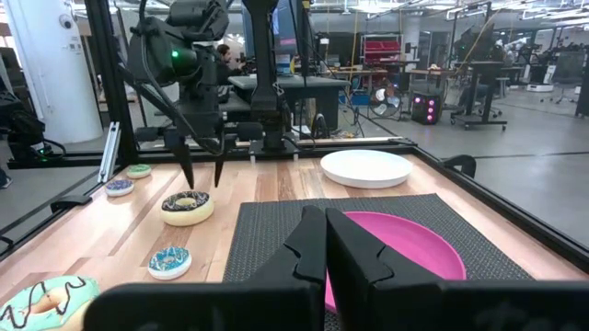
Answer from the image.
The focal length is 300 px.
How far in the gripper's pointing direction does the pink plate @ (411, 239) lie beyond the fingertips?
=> Looks like 240 mm.
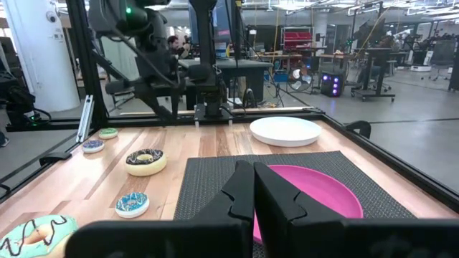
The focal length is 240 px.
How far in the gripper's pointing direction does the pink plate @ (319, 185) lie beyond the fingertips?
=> Looks like 243 mm.
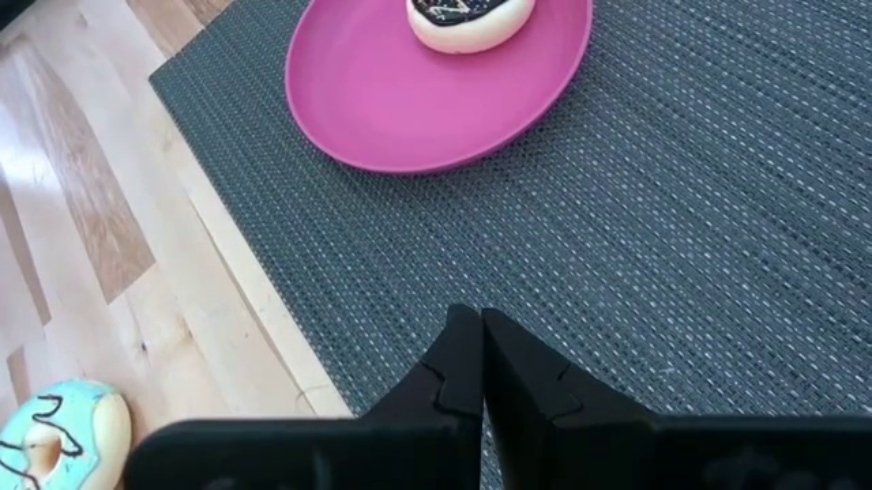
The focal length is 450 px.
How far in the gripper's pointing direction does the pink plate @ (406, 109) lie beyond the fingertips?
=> Looks like 200 mm.
